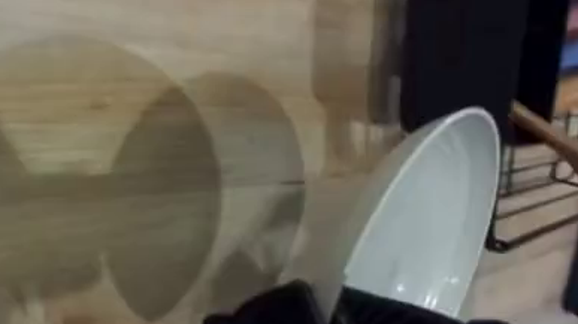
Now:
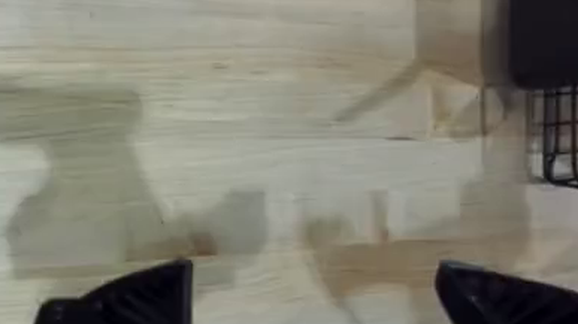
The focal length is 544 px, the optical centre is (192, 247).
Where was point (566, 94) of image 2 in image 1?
hidden
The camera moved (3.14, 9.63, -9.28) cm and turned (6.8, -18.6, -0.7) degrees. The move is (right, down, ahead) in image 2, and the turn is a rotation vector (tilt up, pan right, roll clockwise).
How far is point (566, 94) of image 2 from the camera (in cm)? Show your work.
Same point in image 1: hidden, so can't triangulate
Depth by eye ≈ 53.2 cm
